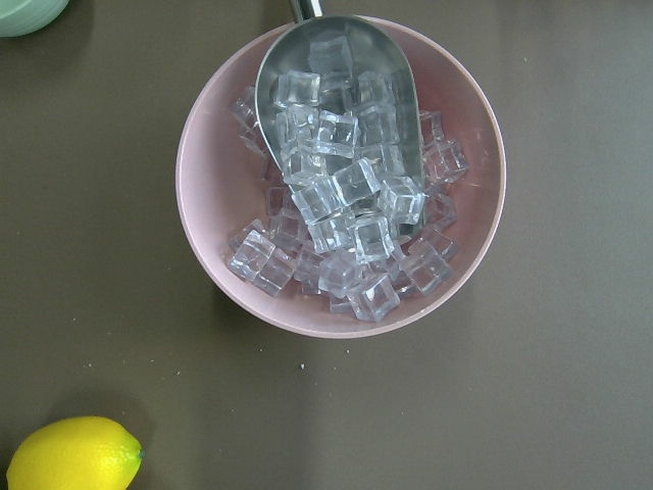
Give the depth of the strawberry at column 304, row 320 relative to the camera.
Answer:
I don't see any strawberry in this image.
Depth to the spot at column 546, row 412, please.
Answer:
~35.7 cm
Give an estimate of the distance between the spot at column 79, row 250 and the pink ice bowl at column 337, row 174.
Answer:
~24.0 cm
